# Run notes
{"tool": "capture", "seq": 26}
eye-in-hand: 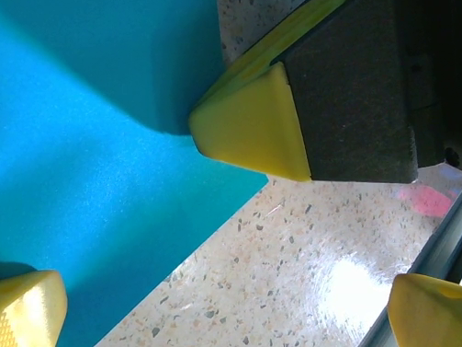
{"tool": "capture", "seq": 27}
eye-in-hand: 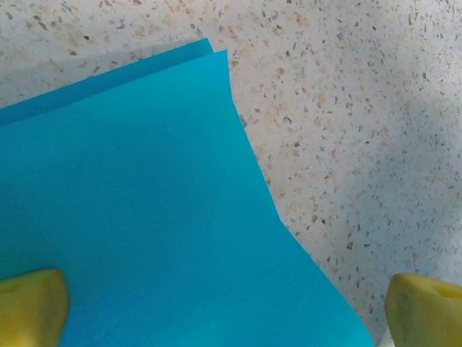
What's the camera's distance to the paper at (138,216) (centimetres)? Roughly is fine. about 11 cm
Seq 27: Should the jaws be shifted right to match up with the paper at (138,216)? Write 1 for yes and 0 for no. 0
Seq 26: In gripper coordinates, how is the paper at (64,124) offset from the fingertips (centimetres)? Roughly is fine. left 4 cm; up 4 cm; forward 2 cm
